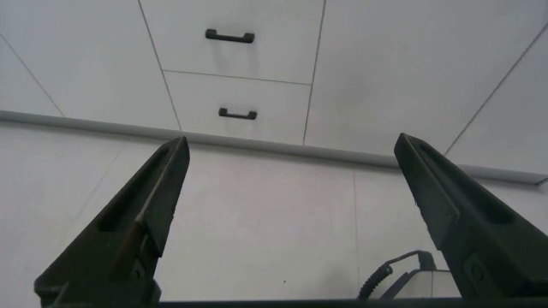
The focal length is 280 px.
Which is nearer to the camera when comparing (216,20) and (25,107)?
(216,20)

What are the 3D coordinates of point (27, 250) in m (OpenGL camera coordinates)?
(-0.615, -0.233, -0.697)

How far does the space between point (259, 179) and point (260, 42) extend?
0.42 metres

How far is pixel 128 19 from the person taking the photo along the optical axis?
1.932 ft

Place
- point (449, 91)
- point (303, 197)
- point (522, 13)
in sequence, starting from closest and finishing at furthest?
point (522, 13)
point (449, 91)
point (303, 197)

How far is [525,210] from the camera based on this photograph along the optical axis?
847 mm

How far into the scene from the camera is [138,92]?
2.450ft

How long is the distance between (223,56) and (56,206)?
0.64m

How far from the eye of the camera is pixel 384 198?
84.5 cm

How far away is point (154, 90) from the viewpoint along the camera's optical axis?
28.82 inches

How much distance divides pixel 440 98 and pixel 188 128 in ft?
2.21

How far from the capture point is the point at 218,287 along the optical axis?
2.171 feet

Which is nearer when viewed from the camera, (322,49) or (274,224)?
(322,49)

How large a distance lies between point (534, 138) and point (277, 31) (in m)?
0.71

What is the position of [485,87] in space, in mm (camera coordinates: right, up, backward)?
(481, 158, -612)

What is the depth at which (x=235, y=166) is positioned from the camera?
0.90 meters

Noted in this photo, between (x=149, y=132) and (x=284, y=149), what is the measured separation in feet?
1.49

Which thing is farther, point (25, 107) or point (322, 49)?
point (25, 107)

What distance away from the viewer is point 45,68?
719 mm

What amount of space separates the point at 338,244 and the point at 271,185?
257mm

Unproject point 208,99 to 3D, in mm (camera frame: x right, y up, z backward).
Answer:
(-166, 155, -735)

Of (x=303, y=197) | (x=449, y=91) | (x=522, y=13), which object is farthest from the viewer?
(x=303, y=197)

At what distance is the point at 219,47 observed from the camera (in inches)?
24.20
